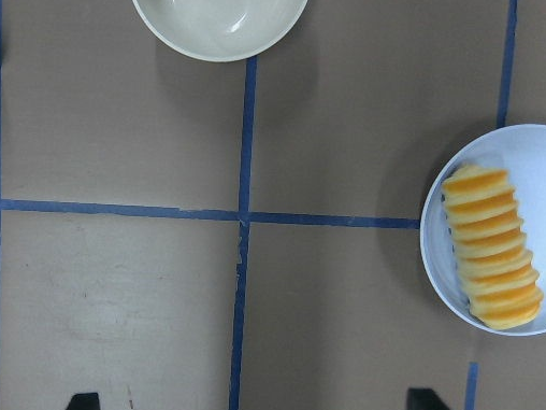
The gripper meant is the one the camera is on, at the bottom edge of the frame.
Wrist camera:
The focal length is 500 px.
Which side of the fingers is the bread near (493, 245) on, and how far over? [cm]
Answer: right 23.9 centimetres
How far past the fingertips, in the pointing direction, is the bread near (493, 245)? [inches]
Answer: 11.5 inches
